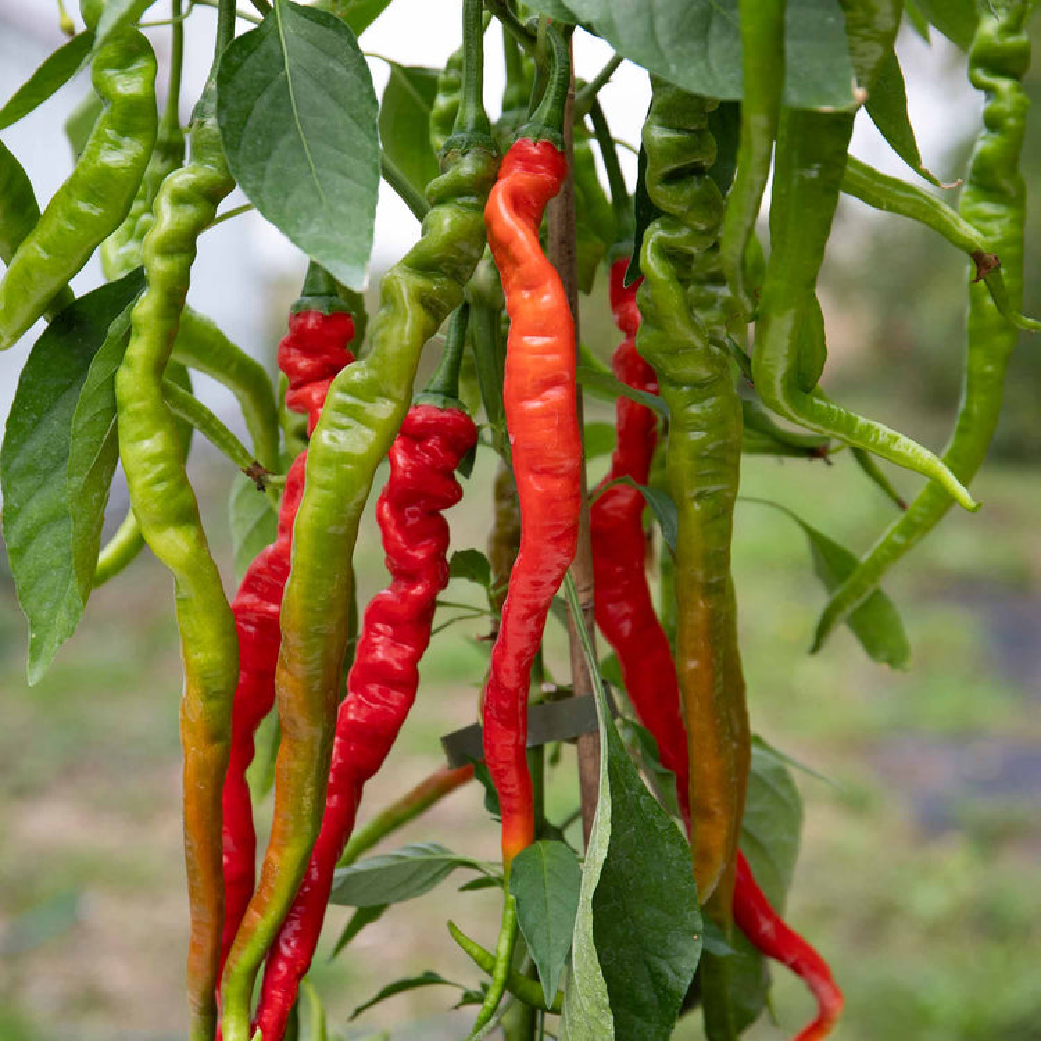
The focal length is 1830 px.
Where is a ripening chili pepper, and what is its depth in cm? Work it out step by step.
Location: (271, 575)
Edge pixels: (221, 958), (321, 269)
Size in pixels = √((321 − 221)² + (958 − 269)²) = 696 px
True size ≈ 19.8 cm
Distance from the camera = focal length × true size ÷ size in pixels = 1830 × 19.8 ÷ 696 = 52.1 cm
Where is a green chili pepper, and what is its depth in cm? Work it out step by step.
Location: (698, 472)
Edge pixels: (665, 83), (726, 905)
Size in pixels = √((726 − 665)² + (905 − 83)²) = 824 px
True size ≈ 21.6 cm
Distance from the camera = focal length × true size ÷ size in pixels = 1830 × 21.6 ÷ 824 = 48.0 cm
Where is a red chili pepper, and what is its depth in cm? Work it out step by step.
Location: (535, 460)
Edge pixels: (507, 865), (540, 143)
Size in pixels = √((540 − 507)² + (865 − 143)²) = 723 px
True size ≈ 17.8 cm
Distance from the camera = focal length × true size ÷ size in pixels = 1830 × 17.8 ÷ 723 = 45.1 cm
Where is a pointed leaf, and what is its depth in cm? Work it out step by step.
Location: (547, 905)
Edge pixels: (544, 840), (550, 1004)
Size in pixels = √((550 − 544)² + (1004 − 840)²) = 164 px
True size ≈ 4.3 cm
Distance from the camera = focal length × true size ÷ size in pixels = 1830 × 4.3 ÷ 164 = 48.0 cm
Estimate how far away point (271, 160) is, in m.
0.436
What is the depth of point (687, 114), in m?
0.450
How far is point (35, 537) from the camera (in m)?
0.475
